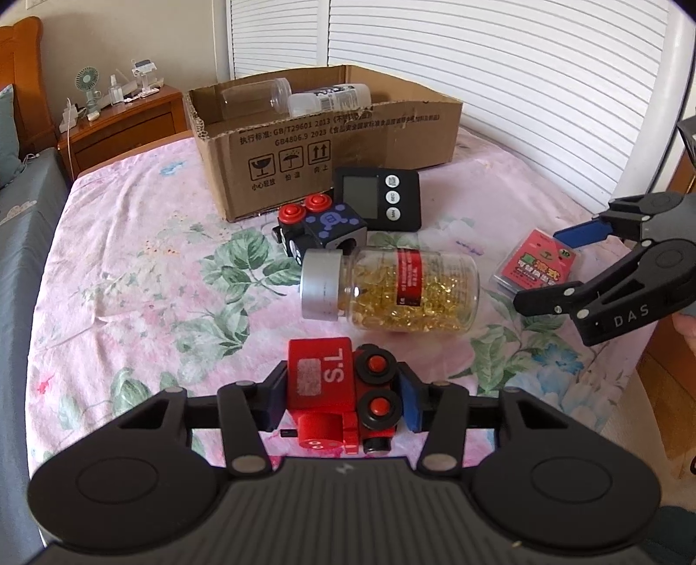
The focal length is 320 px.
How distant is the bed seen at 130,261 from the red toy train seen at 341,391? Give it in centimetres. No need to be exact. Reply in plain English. From the red toy train seen at 341,391 to the bed seen at 130,261 it is 20 cm.
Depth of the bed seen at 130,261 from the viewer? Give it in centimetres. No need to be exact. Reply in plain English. The depth of the bed seen at 130,261 is 22 cm.
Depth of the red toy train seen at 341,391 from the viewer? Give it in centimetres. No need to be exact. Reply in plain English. The camera depth at the red toy train seen at 341,391 is 13 cm.
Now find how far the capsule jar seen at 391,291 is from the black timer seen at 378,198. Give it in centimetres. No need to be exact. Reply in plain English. The Euclidean distance from the black timer seen at 378,198 to the capsule jar seen at 391,291 measures 11 cm.
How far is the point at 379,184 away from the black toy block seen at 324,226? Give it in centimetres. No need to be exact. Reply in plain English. As the crow flies, the point at 379,184 to the black toy block seen at 324,226 is 7 cm.
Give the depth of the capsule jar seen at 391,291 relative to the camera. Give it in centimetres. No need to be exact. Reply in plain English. The camera's distance to the capsule jar seen at 391,291 comes out to 16 cm.
